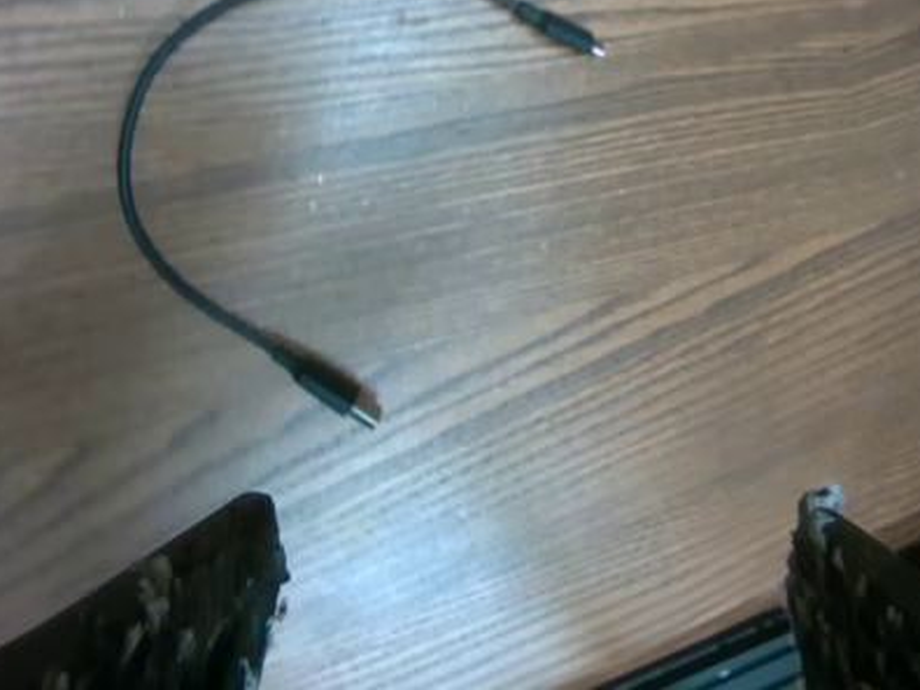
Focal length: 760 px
How much reach is still needed along the approach axis to get level with the small plug at (548, 22)?
25.2 cm

What two moves in the plane perpendicular to the gripper's axis would put the TCP in line with the small plug at (548, 22)?
0.1 cm right / 2.7 cm up

